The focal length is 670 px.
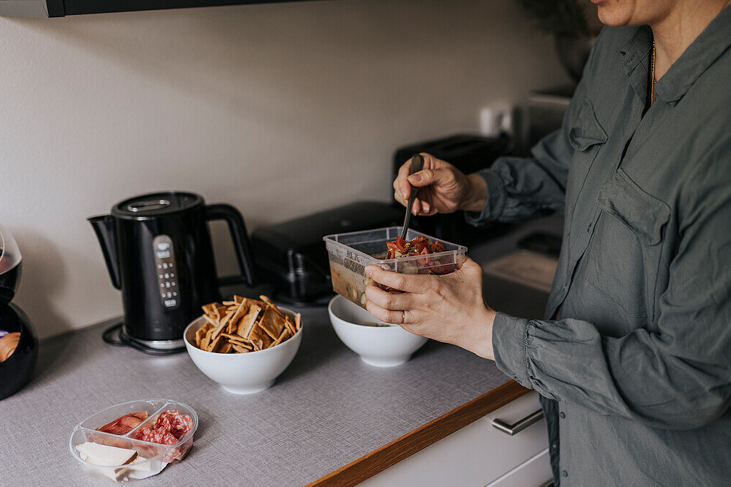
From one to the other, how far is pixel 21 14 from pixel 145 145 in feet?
1.18

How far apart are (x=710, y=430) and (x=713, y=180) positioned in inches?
13.8

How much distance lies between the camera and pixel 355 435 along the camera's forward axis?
0.98 metres

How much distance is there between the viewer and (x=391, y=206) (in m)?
1.59

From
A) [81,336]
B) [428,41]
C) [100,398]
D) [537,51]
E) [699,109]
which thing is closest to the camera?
[699,109]

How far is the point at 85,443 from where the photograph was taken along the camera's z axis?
915 mm

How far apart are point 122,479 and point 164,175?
0.67m

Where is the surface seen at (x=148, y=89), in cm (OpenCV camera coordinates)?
(-43, -30, 130)

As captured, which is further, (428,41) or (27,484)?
(428,41)

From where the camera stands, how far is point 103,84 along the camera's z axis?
4.09 feet

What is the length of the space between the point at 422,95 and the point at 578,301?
0.94 meters

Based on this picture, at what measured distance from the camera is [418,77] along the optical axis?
5.77ft

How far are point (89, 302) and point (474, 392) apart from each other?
0.79 metres

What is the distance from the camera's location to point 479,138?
1.80 m

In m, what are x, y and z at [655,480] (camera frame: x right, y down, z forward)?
(0.41, 0.33, 0.94)

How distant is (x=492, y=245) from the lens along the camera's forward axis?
6.03 ft

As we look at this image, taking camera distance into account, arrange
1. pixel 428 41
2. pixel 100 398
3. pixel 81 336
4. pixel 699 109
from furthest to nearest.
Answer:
1. pixel 428 41
2. pixel 81 336
3. pixel 100 398
4. pixel 699 109

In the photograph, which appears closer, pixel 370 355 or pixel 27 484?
pixel 27 484

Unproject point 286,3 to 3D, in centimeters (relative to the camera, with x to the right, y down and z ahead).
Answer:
(-17, -52, 145)

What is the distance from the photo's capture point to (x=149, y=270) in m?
1.17

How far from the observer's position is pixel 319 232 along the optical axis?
1424 mm

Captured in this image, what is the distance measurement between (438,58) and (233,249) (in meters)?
0.76

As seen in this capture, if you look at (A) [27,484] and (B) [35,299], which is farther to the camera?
(B) [35,299]
